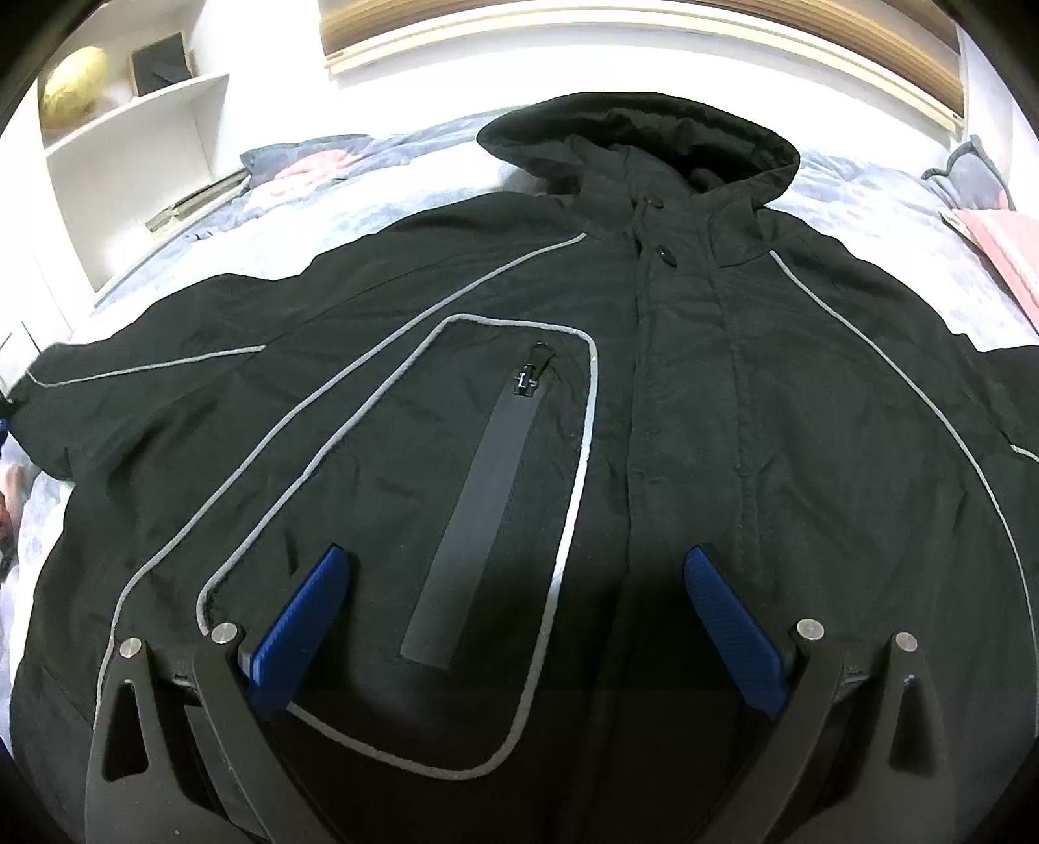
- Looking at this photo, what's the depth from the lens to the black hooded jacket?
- 12.6 centimeters
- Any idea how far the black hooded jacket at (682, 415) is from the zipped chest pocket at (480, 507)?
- 7.3 centimeters
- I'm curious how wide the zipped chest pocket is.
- 1.4 centimeters
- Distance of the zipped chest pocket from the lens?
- 11.5 centimeters
